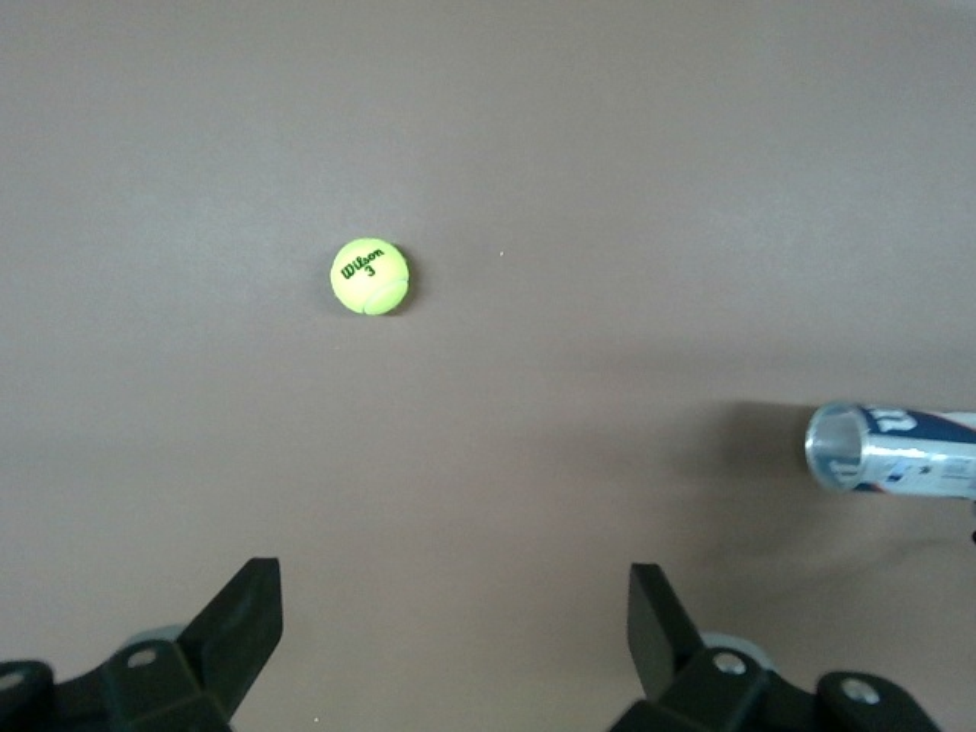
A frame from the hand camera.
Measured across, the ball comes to 66 mm.
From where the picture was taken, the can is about 515 mm away.
